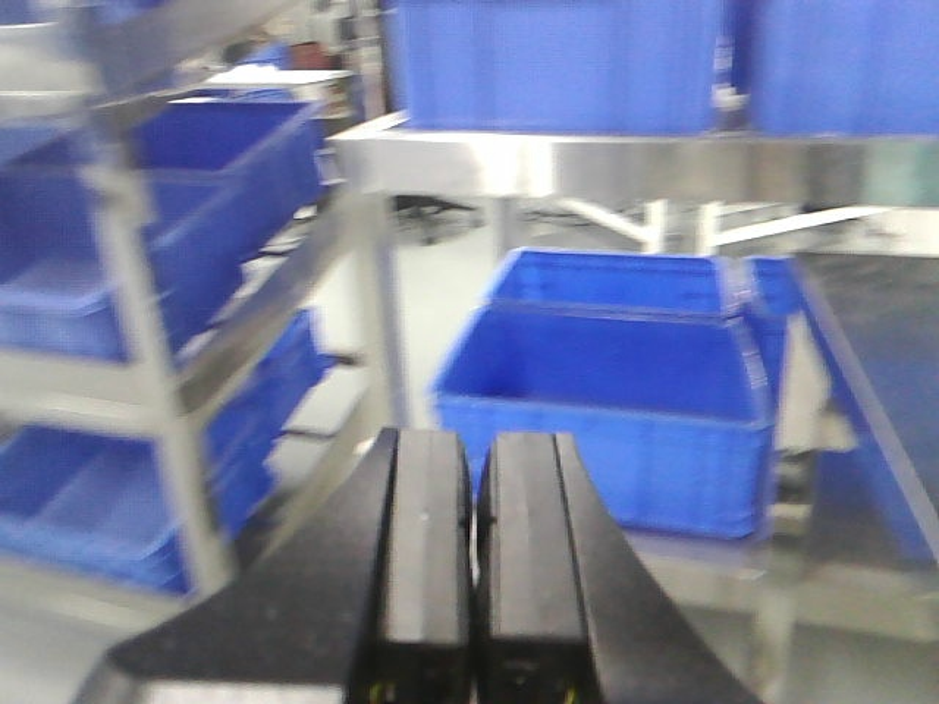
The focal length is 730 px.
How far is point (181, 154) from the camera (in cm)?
127.2
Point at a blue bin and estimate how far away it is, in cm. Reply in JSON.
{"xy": [480, 65], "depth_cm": 69.6}
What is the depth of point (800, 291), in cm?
80.4
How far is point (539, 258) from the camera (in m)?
1.390
